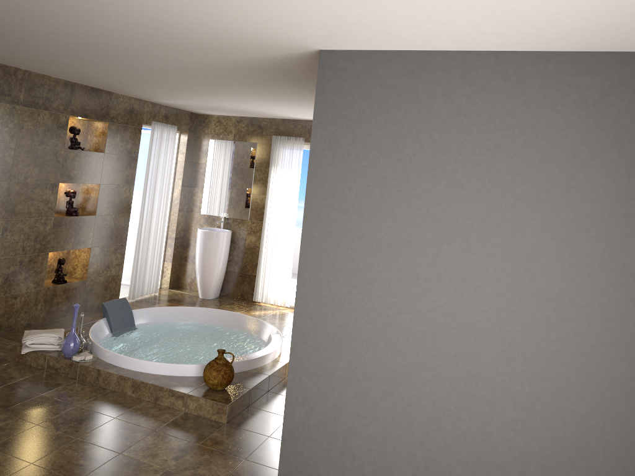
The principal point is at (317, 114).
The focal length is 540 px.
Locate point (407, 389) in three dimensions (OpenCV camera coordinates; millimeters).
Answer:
(460, 1402, 2734)

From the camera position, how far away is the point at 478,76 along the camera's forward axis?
9.29ft

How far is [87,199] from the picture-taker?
20.3 ft

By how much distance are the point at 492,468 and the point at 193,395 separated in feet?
7.08

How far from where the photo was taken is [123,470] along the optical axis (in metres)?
3.04

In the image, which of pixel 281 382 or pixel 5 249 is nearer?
pixel 281 382

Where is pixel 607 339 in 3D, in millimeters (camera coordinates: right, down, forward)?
(1331, 1032, 2461)

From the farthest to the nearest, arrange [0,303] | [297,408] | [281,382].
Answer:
1. [0,303]
2. [281,382]
3. [297,408]

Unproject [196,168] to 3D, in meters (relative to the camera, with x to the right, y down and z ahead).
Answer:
(-1.75, 0.78, 7.80)

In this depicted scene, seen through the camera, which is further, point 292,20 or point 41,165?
point 41,165

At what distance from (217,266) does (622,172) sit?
5.60 metres

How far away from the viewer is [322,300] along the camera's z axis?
296cm

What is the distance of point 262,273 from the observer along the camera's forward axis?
716cm

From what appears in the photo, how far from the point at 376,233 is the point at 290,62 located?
1.34 m

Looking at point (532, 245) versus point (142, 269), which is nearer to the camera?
point (532, 245)

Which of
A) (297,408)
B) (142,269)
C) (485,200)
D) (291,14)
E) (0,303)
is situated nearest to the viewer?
(291,14)

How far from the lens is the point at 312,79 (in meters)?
4.16

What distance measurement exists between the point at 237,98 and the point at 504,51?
3.46m

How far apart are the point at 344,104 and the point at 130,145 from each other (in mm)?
4303

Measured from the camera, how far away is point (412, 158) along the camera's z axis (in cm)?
289

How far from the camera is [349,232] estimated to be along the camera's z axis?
296 centimetres

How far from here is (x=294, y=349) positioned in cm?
297

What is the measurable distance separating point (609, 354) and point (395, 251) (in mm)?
1070
